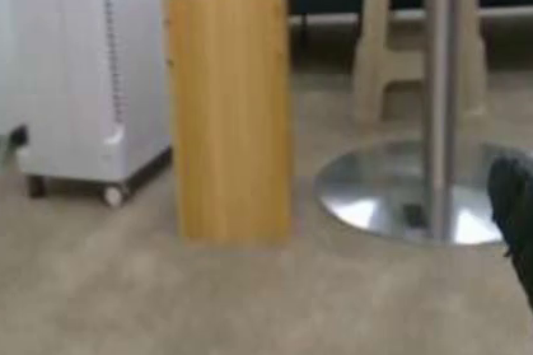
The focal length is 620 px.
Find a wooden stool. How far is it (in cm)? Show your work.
Location: (225, 5)
Edge pixels: (172, 102), (289, 97)
Span in pixels = √((289 − 172)² + (102 − 97)²) = 117 px
Physical span ≈ 23.4 cm
Depth = focal length × physical span / span in pixels = 620 × 23.4 / 117 = 124.0 cm
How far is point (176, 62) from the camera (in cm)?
123.6
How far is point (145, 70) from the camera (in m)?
1.57
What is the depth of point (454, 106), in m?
1.33
